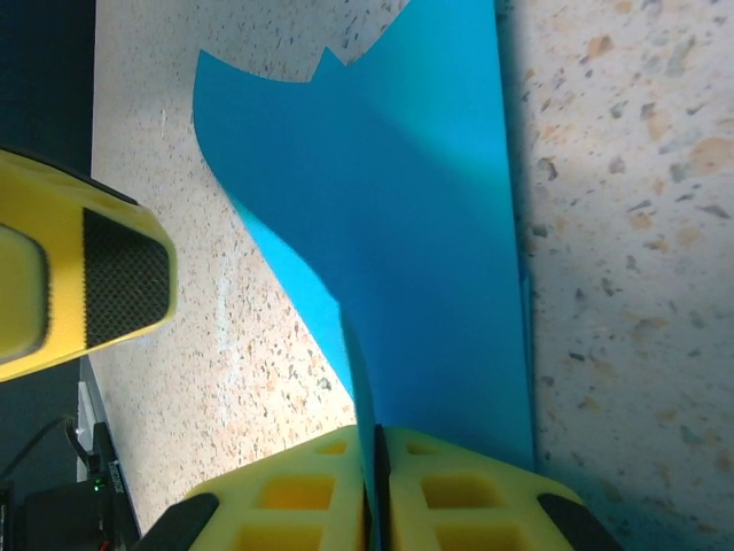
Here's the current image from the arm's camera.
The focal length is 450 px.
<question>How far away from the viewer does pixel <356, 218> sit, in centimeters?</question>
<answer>11.3</answer>
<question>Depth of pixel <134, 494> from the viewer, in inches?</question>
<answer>13.9</answer>
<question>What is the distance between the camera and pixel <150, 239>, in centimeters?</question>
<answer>8.7</answer>
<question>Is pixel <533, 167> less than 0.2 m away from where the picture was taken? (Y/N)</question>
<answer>Y</answer>
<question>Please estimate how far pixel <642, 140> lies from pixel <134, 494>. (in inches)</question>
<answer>16.3</answer>
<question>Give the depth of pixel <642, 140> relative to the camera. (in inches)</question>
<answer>2.5</answer>
